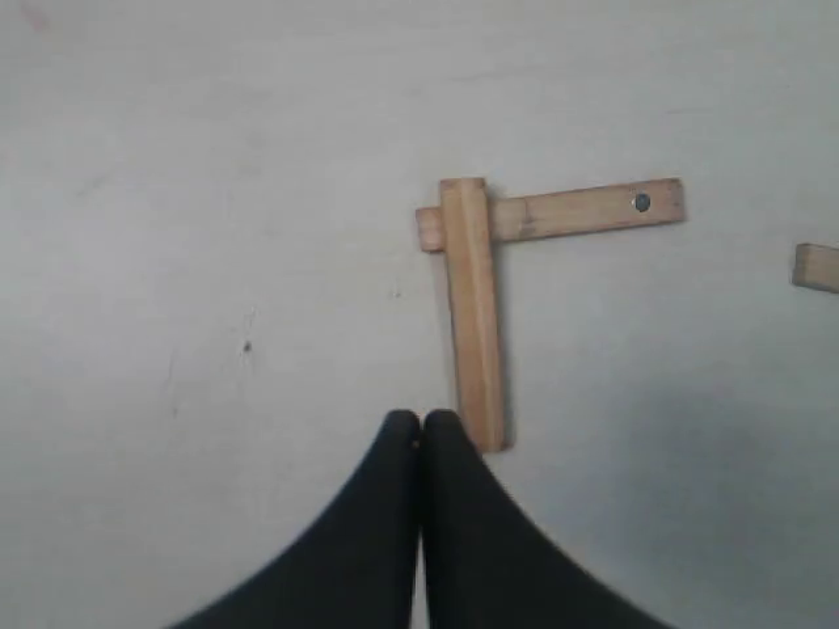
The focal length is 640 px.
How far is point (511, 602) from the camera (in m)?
0.062
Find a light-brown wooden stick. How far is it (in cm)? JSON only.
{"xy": [464, 212], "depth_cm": 25.1}
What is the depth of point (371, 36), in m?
0.262
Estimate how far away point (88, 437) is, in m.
0.240
